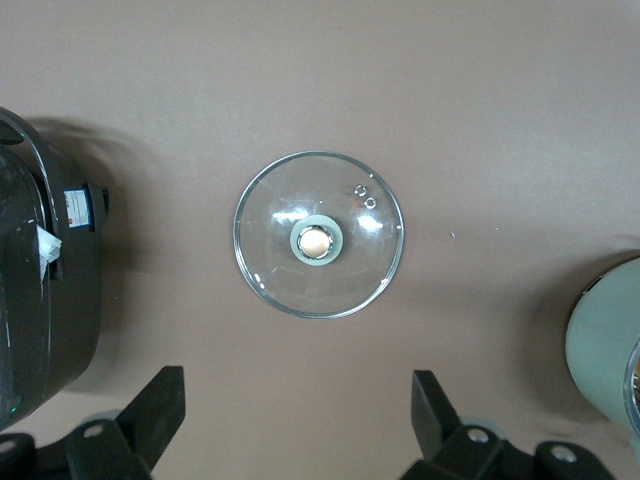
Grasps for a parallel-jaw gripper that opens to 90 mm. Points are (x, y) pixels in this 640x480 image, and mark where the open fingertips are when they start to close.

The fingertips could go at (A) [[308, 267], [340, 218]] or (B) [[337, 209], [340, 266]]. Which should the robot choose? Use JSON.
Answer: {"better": "A", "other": "slips"}

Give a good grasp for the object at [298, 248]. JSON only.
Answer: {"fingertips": [[316, 210], [317, 267]]}

